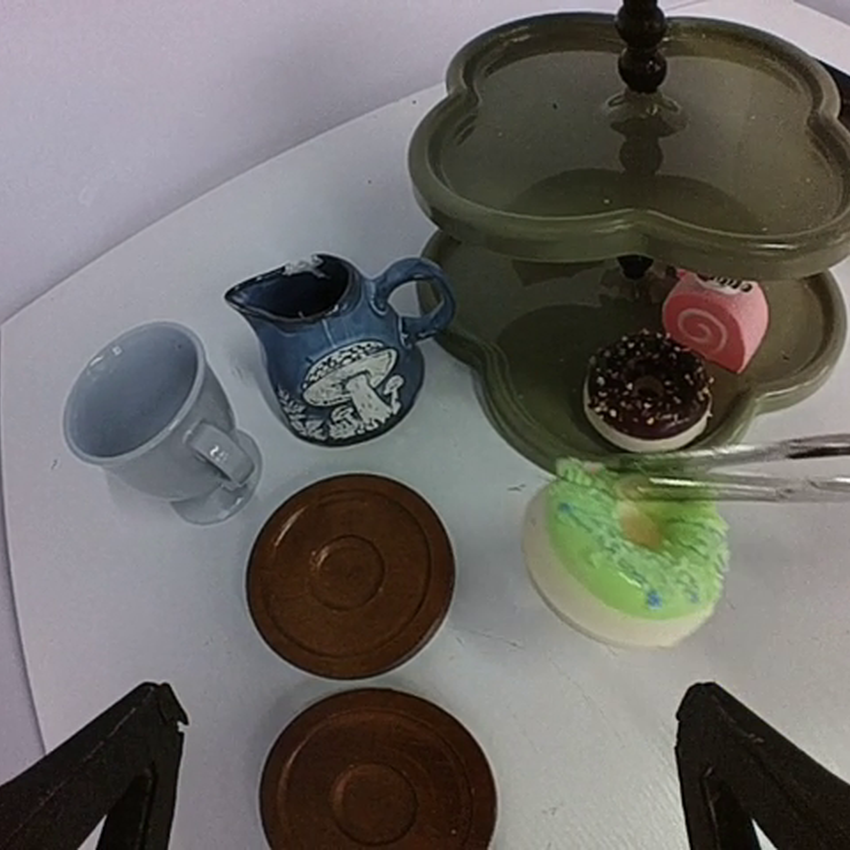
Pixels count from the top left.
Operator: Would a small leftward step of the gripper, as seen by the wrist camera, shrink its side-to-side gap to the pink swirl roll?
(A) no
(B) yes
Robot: (A) no
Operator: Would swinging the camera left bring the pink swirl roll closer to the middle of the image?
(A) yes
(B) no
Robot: (B) no
